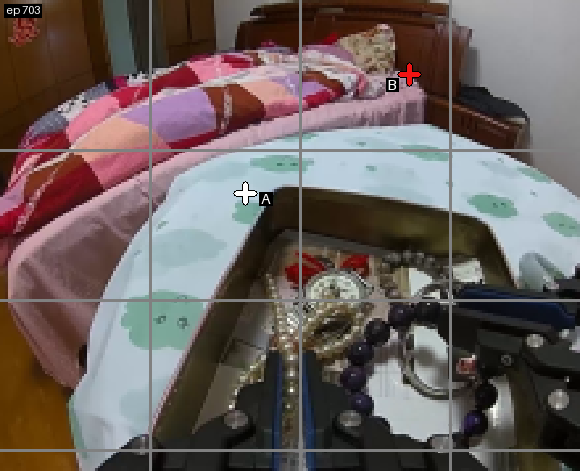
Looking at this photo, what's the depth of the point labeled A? 27.4 centimeters.
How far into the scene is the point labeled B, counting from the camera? 150.9 centimeters.
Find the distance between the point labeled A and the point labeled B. 171.6 centimeters.
